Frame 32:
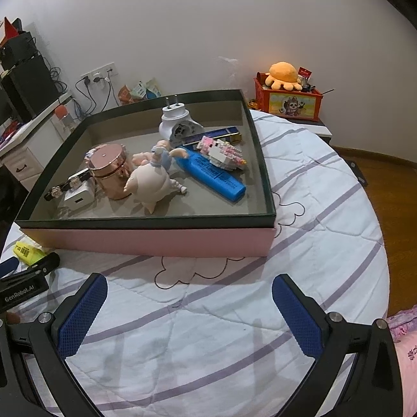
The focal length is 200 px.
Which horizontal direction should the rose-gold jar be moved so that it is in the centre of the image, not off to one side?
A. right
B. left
A.
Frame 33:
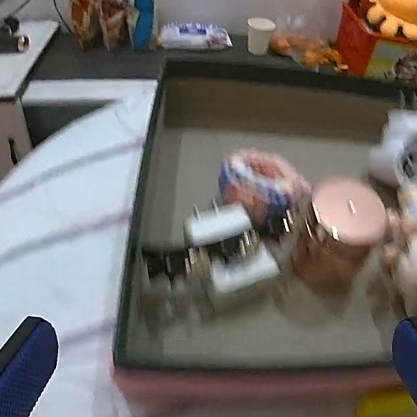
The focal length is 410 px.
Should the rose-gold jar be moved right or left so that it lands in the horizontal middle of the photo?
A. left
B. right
A.
